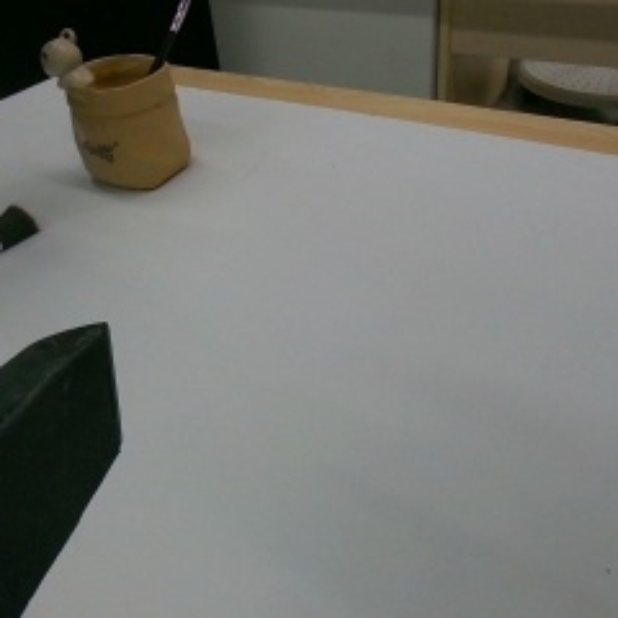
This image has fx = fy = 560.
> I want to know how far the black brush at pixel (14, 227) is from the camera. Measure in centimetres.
Approximately 37.3 cm.
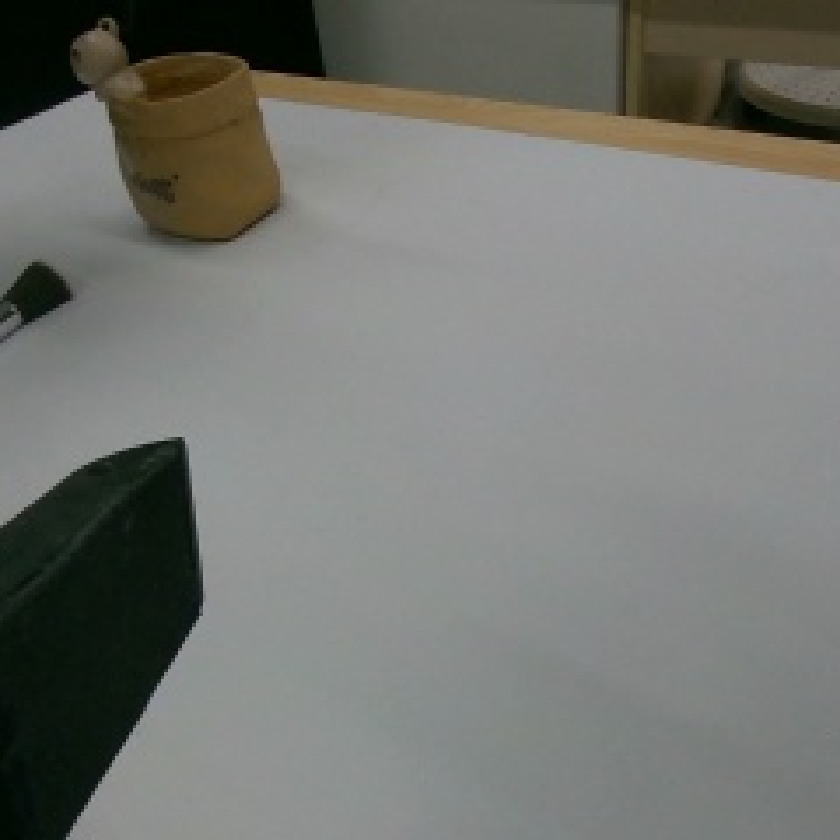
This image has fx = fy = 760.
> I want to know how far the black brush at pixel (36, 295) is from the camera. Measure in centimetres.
Approximately 36.8 cm.
